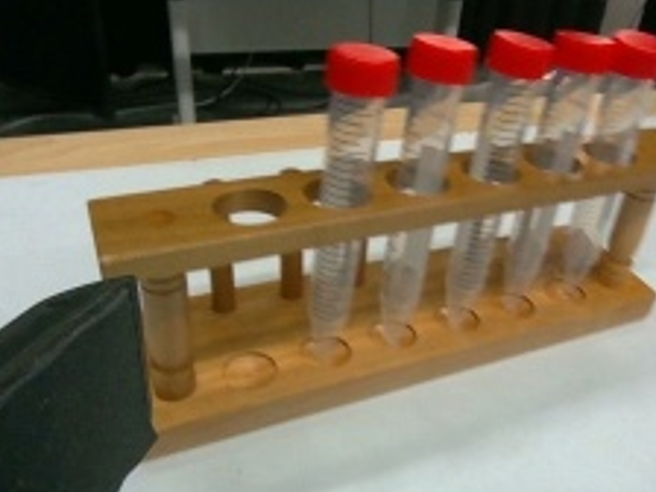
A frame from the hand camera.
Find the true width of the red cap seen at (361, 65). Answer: 22 mm
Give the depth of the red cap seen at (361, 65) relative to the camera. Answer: 184 mm
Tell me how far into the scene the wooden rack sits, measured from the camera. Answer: 236 mm
